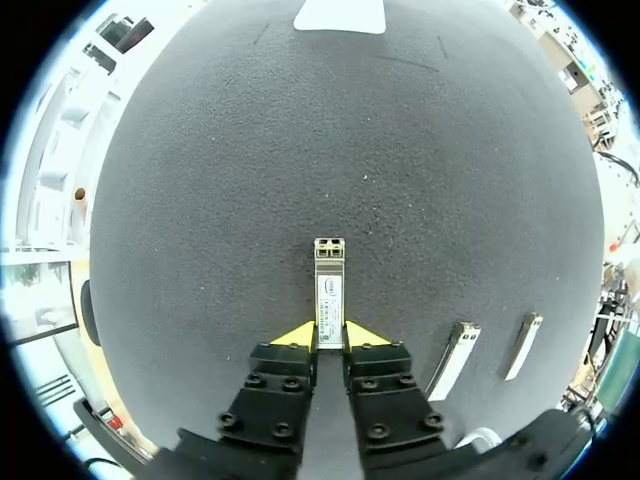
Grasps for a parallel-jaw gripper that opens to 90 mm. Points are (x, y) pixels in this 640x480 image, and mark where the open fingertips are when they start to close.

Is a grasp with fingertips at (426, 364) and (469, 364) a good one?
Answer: Yes

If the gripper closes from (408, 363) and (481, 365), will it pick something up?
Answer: Yes

